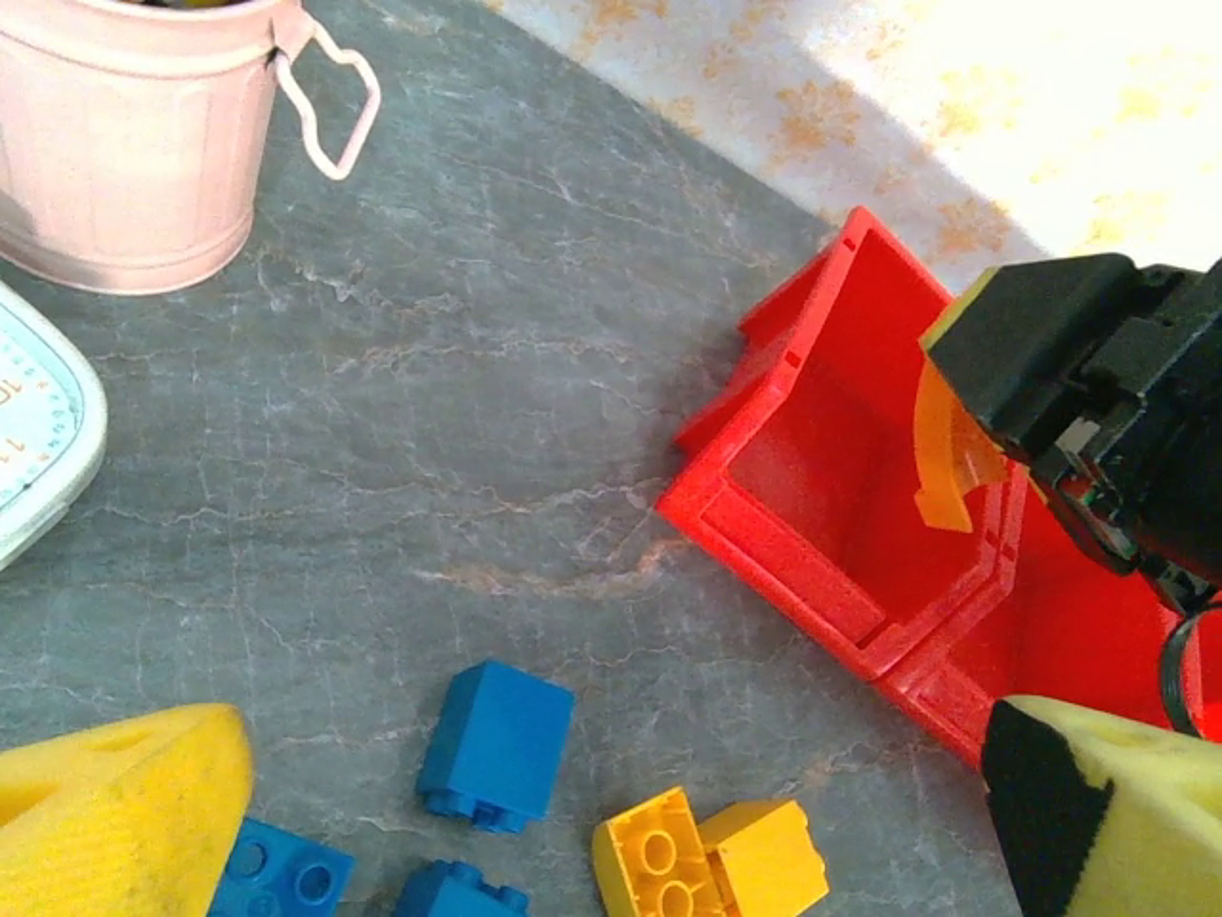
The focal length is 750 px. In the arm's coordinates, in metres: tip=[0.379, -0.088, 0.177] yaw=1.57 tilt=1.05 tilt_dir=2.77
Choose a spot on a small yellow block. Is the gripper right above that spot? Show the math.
Small yellow block: at (770, 870)
Spot straight below the gripper: (318, 805)
Gap right in the picture ≈ 0.142 m
Gap up in the picture ≈ -0.018 m
Picture right, in the arm's axes = (cos(yaw), sin(yaw)) = (cos(1.57), sin(1.57)) = (0.001, 1.000)
Picture up, in the arm's axes = (-sin(yaw), cos(yaw)) = (-1.000, 0.001)
Move = gap right * picture right + gap up * picture up = 0.142 * (0.001, 1.000) + (-0.018) * (-1.000, 0.001) = (0.018, 0.142) m
New position = tip + move = (0.379, -0.088) + (0.018, 0.142) = (0.397, 0.054) m
Length of the move = sqrt(0.018^2 + 0.142^2) = 0.143 m
Lined up (within 0.02 m)? 0.143 >= 0.02, so no
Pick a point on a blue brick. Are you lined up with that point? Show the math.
Blue brick: at (489, 768)
Spot straight below the gripper: (318, 805)
Gap right in the picture ≈ 0.040 m
Gap up in the picture ≈ 0.009 m
Picture right, in the arm's axes = (cos(yaw), sin(yaw)) = (cos(1.57), sin(1.57)) = (0.001, 1.000)
Picture up, in the arm's axes = (-sin(yaw), cos(yaw)) = (-1.000, 0.001)
Move = gap right * picture right + gap up * picture up = 0.040 * (0.001, 1.000) + 0.009 * (-1.000, 0.001) = (-0.009, 0.040) m
New position = tip + move = (0.379, -0.088) + (-0.009, 0.040) = (0.370, -0.048) m
Length of the move = sqrt((-0.009)^2 + 0.040^2) = 0.041 m
Lined up (within 0.02 m)? 0.041 >= 0.02, so no
